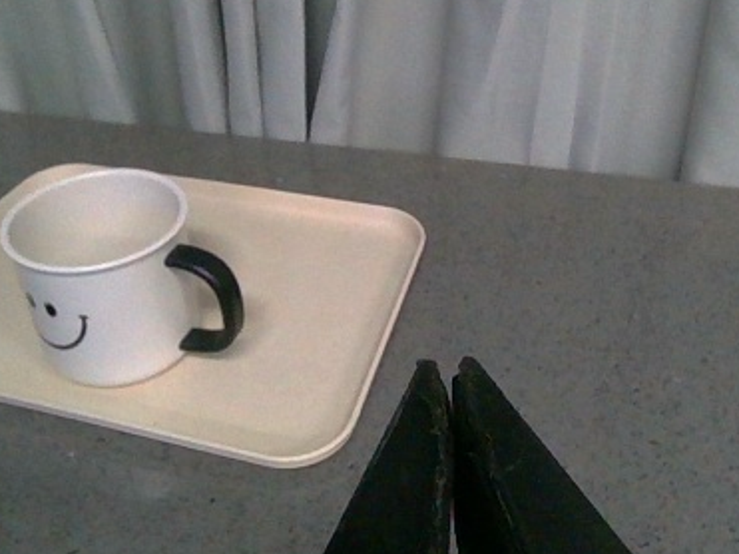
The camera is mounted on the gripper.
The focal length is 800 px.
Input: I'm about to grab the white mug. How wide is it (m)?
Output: 0.087 meters.
